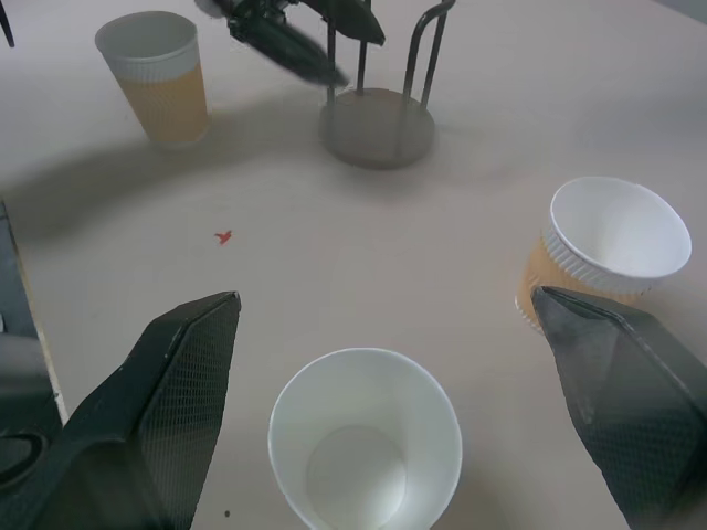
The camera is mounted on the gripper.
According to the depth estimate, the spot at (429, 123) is 41 cm from the camera.
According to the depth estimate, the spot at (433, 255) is 33 cm from the camera.
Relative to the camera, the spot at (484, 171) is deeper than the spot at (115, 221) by 5 cm.
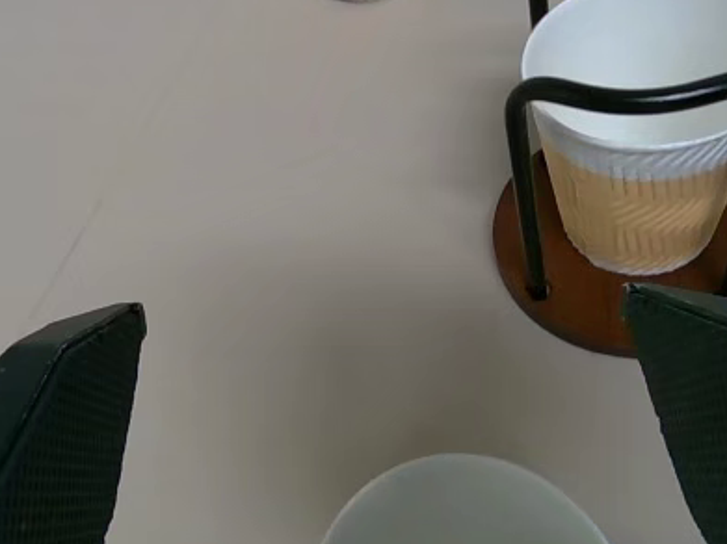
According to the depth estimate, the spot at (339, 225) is 33 cm from the camera.
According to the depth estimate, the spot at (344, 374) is 29 cm from the camera.
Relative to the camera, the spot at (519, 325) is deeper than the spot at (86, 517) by 21 cm.
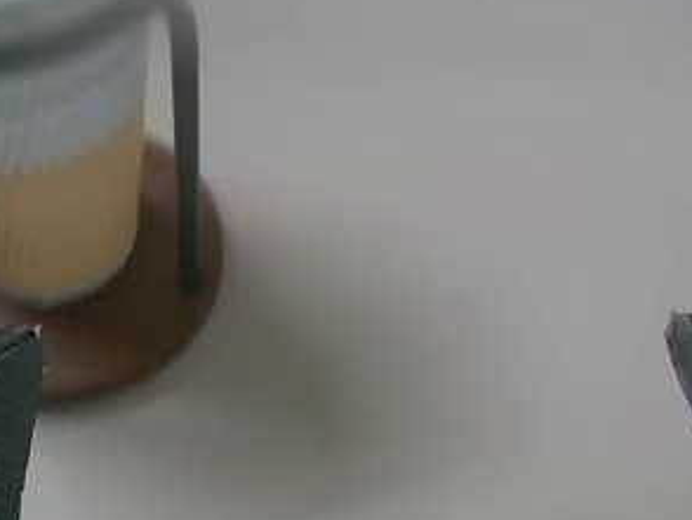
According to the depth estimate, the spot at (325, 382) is 27 cm from the camera.
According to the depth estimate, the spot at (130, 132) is 24 cm from the camera.
